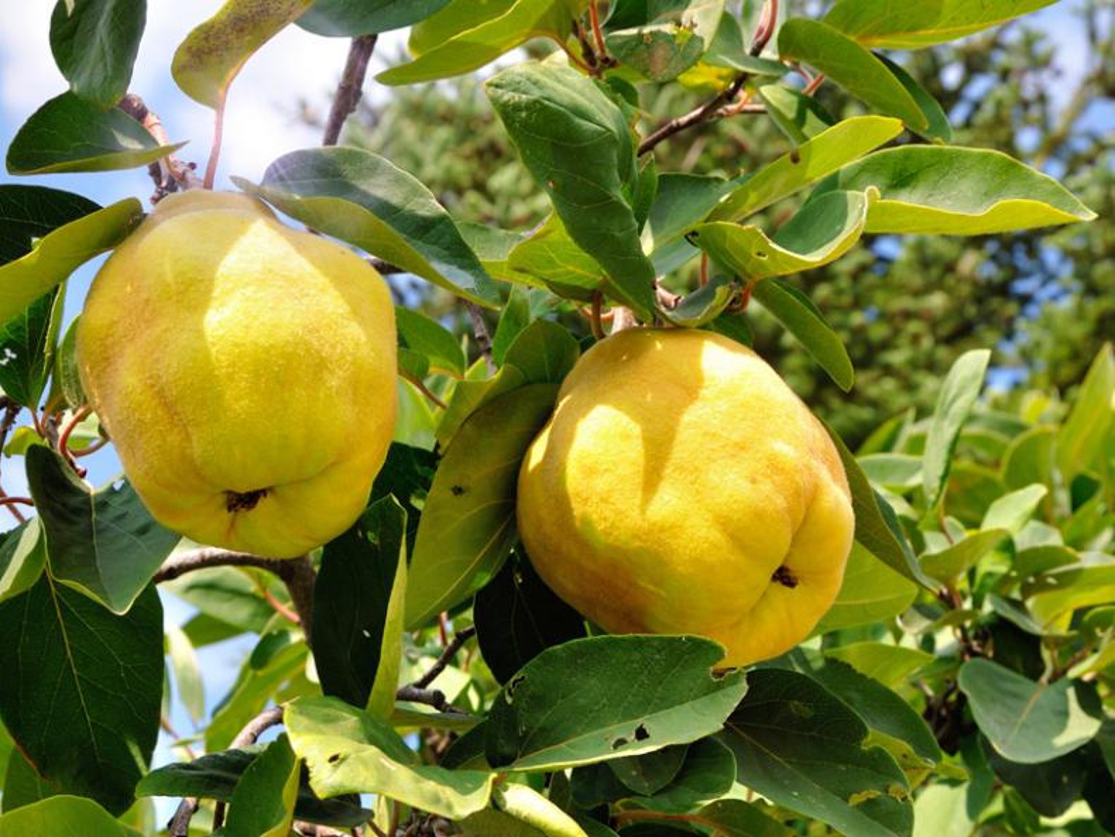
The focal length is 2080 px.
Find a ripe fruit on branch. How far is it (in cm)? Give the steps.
Position in the image: (240, 373)
Edge pixels: (167, 198), (314, 545)
Span in pixels = √((314 - 167)² + (545 - 198)²) = 377 px
Physical span ≈ 8.9 cm
Distance = focal length × physical span / span in pixels = 2080 × 8.9 / 377 = 49.1 cm
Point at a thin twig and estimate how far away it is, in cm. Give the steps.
Position in the image: (349, 88)
Edge pixels: (328, 144), (367, 35)
Span in pixels = √((367 - 328)² + (144 - 35)²) = 116 px
Physical span ≈ 3.7 cm
Distance = focal length × physical span / span in pixels = 2080 × 3.7 / 116 = 66.3 cm
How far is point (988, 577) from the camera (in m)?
0.852
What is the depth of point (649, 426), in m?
0.527
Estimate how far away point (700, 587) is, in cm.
51.6
